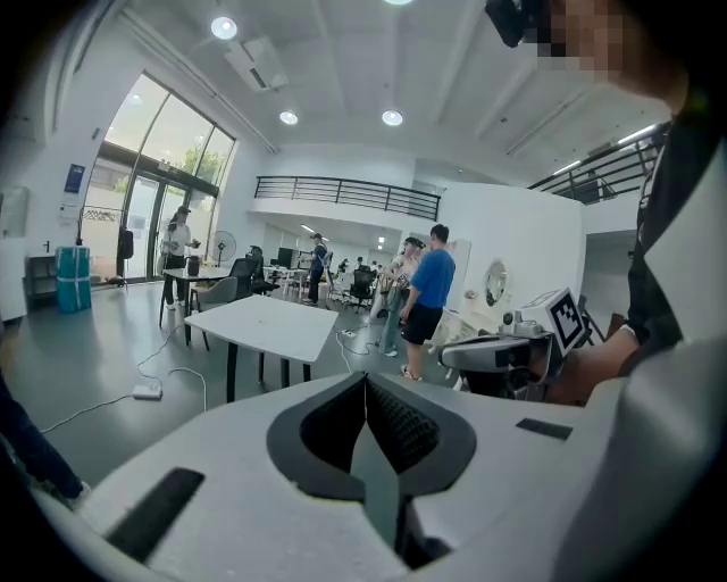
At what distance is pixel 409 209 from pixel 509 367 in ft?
18.180

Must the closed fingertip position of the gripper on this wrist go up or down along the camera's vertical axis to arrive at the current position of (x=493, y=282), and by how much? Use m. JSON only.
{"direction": "up", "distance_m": 0.132}

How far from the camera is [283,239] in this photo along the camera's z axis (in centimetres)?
788.0

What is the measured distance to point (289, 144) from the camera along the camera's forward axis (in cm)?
465.8

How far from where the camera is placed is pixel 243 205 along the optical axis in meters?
4.836

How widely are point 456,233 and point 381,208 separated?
98.36 inches

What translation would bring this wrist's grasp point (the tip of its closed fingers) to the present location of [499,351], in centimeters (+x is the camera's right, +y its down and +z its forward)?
(14.3, 1.7, 4.6)

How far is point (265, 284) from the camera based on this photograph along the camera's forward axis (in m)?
2.974

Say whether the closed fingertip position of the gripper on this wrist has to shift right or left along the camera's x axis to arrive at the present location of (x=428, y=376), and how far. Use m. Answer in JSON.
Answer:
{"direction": "right", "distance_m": 0.796}

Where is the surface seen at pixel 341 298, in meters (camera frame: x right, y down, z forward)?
(-0.660, 0.296, 5.099)

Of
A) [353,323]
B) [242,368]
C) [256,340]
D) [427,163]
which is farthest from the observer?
[427,163]

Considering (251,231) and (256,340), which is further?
(251,231)

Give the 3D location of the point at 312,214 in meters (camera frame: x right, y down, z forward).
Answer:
(-1.578, -2.328, 5.017)

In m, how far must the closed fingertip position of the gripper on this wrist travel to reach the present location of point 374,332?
3.090

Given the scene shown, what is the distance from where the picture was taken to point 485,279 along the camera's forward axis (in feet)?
6.845

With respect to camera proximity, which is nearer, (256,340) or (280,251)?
(256,340)

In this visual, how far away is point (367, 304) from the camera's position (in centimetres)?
487.1

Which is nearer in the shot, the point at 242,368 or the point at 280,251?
the point at 242,368

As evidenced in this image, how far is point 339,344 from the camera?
2.371m

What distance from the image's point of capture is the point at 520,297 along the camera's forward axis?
147.5cm

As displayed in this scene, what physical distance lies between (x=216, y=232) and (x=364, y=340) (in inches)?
182.30

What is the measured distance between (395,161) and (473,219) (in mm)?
3613

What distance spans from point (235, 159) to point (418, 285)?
637.0cm

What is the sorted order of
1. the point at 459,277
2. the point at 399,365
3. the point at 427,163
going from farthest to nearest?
the point at 427,163 → the point at 459,277 → the point at 399,365

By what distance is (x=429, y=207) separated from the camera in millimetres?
4851

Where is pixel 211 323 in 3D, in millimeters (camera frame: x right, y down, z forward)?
(-745, 172, 675)

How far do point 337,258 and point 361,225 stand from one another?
6.567 feet
